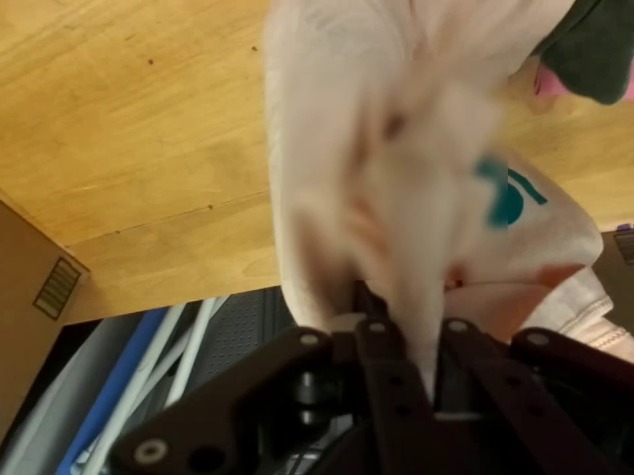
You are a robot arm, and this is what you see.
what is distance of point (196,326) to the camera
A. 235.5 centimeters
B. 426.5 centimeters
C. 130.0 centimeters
C
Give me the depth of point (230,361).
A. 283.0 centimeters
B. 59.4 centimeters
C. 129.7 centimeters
C
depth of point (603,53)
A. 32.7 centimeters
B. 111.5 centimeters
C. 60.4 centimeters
A
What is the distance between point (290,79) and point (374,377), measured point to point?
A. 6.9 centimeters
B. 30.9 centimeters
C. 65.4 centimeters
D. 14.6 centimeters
D
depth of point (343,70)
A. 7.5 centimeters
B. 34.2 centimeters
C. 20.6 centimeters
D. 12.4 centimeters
C
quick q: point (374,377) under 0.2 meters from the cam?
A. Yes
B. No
A
